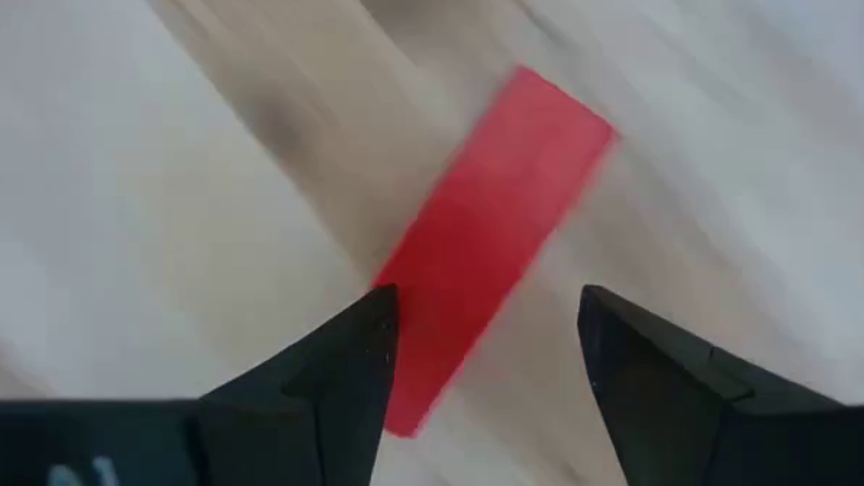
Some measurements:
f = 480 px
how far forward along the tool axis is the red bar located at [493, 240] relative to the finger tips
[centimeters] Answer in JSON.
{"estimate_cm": 0.7}
